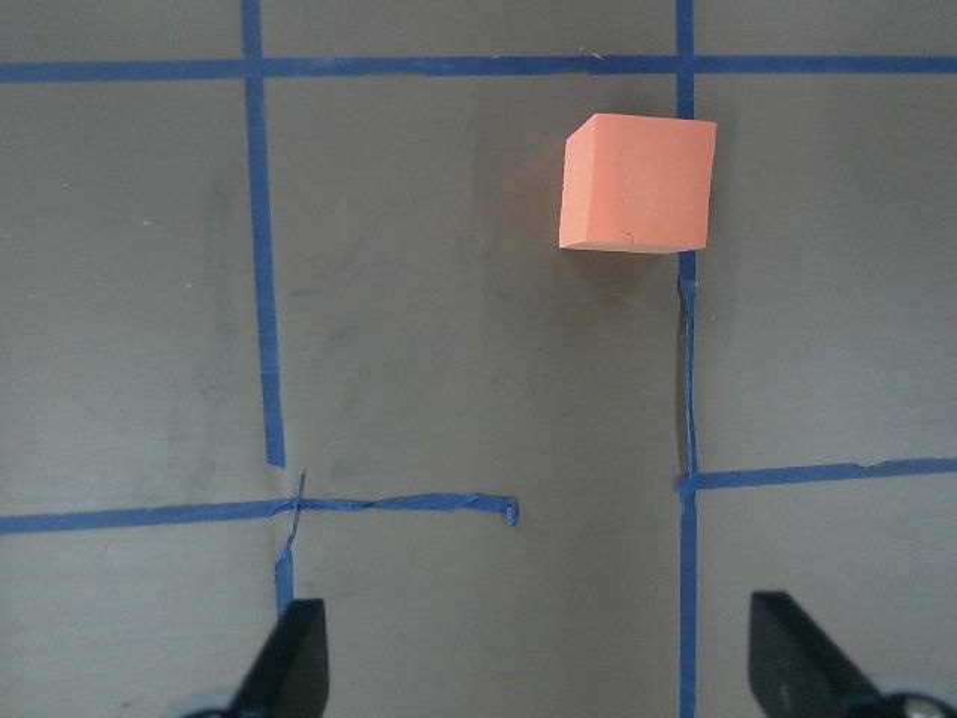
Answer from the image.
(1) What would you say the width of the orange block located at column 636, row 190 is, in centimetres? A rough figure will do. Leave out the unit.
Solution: 8
